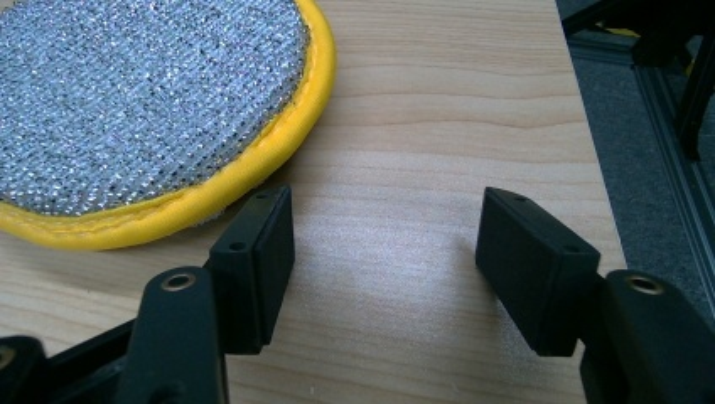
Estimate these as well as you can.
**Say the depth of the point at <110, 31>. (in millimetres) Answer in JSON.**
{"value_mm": 115}

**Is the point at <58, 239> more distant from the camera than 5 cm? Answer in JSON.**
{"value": true}

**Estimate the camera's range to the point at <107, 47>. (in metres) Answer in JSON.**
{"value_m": 0.111}

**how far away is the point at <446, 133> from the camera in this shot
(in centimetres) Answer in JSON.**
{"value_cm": 13.1}

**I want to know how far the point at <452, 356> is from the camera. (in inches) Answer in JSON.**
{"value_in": 3.8}

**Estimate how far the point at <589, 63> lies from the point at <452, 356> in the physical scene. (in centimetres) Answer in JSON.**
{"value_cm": 117.8}

